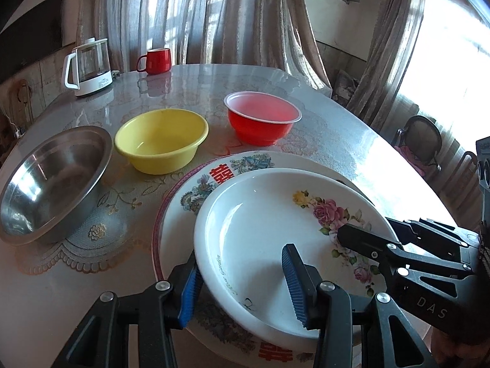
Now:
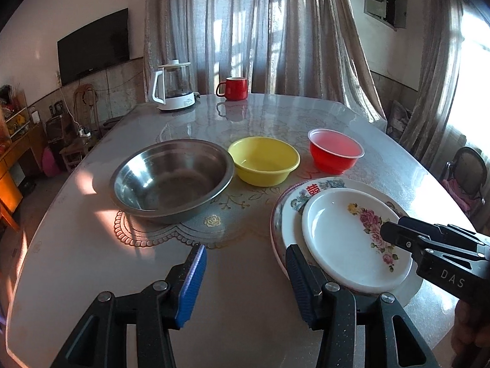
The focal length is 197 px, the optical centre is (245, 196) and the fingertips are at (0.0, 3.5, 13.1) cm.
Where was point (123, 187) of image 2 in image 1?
[7, 208]
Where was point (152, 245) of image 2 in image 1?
[42, 271]
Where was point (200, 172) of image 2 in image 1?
[88, 167]
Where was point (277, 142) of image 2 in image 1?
[184, 113]
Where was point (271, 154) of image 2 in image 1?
[176, 129]
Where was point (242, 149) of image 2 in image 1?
[138, 128]
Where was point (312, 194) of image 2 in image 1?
[219, 180]
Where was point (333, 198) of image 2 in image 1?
[257, 185]
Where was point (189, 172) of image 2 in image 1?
[79, 168]
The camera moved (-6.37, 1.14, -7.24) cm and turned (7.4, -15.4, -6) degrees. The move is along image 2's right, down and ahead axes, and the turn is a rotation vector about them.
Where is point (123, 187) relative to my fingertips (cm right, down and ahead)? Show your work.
In image 1: (7, 208)
Lens distortion: too large to triangulate
Estimated depth: about 23.4 cm
Right of the camera: about -17.0 cm
Down from the camera: about -1.3 cm
From the fingertips = (right, down, depth) - fingertips = (-17.0, -1.3, 23.4) - (0.0, 3.5, 13.1) = (-17.0, -4.8, 10.3) cm
Would the fingertips close on that exact spot? no
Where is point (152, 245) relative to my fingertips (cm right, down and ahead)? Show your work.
In image 1: (42, 271)
Lens distortion: too large to triangulate
Estimated depth: about 21.9 cm
Right of the camera: about -11.6 cm
Down from the camera: about 6.1 cm
From the fingertips = (right, down, depth) - fingertips = (-11.6, 6.1, 21.9) - (0.0, 3.5, 13.1) = (-11.6, 2.6, 8.8) cm
Would the fingertips close on that exact spot? no
